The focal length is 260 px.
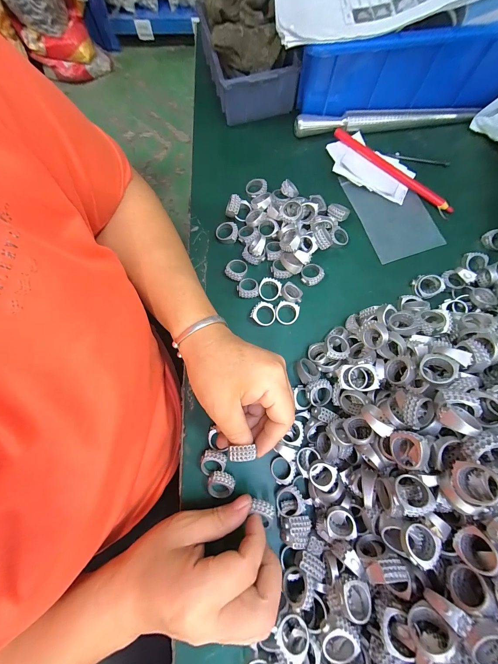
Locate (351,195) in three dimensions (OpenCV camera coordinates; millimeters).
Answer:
(121, -161, 312)

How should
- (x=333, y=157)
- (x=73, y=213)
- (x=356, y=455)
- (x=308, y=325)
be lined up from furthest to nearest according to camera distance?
(x=333, y=157) > (x=308, y=325) > (x=356, y=455) > (x=73, y=213)

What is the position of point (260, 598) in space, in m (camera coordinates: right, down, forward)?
(0.007, 0.172, 0.167)

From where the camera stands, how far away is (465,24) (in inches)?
10.05

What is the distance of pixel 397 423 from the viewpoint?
0.191m

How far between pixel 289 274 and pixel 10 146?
22.7 centimetres

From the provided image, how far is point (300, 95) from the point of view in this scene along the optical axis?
12.59 inches

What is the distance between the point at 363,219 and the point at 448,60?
179mm

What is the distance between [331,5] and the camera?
0.867 ft

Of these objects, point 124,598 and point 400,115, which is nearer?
point 124,598

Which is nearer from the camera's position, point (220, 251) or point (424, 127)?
point (220, 251)

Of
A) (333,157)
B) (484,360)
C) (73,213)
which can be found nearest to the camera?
(73,213)

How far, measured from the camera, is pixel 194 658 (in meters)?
0.209

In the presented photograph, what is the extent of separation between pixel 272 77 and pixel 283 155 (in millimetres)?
74

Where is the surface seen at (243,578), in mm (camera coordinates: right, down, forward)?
(-4, 162, 170)

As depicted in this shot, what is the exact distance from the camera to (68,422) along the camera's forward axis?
0.165m

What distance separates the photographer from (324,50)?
0.261 metres

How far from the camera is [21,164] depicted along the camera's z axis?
131 mm

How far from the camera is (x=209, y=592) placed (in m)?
0.162

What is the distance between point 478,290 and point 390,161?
181 mm

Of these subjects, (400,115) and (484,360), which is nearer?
(484,360)

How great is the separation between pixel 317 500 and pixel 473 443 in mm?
123

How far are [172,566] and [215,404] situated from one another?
0.107 metres
